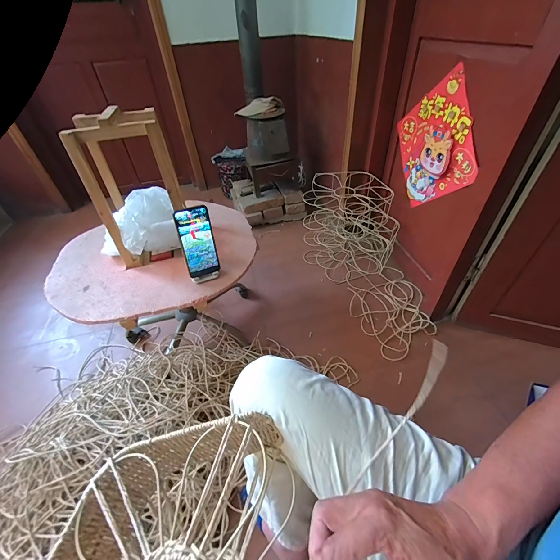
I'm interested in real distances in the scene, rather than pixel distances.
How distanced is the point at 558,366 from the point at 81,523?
1.236 m

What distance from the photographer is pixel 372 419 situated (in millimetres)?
392

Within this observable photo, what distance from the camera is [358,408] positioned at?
39.7 cm

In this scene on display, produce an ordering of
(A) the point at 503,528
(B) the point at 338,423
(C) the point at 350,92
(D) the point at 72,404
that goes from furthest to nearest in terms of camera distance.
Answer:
(C) the point at 350,92, (D) the point at 72,404, (B) the point at 338,423, (A) the point at 503,528

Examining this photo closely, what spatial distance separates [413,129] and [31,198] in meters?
2.067

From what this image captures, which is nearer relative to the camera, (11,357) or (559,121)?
(559,121)

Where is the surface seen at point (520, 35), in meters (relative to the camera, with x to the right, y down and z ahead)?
(0.509, -0.518, 0.593)

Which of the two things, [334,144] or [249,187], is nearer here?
[334,144]

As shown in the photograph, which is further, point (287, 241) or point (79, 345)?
point (287, 241)

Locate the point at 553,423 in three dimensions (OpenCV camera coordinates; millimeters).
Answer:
(289, 151, 295)

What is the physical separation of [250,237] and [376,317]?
0.579 m

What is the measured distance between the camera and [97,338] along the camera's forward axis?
108.9 centimetres

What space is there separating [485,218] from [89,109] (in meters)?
1.951

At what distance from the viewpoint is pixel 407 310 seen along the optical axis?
1.078m

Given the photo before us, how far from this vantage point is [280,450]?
1.434 feet

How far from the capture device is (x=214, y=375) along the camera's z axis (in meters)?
0.830

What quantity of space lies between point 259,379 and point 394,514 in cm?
22.9

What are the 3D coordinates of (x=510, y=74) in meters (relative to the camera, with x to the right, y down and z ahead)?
(0.563, -0.500, 0.682)

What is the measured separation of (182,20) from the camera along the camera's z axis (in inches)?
49.55

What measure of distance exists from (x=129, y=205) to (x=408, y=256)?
41.00 inches

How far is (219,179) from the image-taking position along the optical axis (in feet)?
5.856

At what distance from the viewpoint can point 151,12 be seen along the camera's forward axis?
4.125 feet

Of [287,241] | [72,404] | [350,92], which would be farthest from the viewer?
[287,241]
